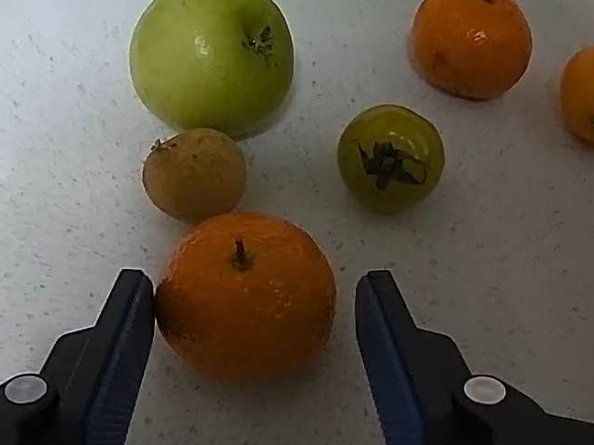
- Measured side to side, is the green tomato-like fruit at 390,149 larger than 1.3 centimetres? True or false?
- true
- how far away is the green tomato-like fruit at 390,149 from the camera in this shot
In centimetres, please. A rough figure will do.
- Close to 14 centimetres.
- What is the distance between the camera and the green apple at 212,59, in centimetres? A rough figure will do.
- It's about 15 centimetres away.
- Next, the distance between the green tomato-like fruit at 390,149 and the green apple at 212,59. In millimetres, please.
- About 53 millimetres, straight-line.
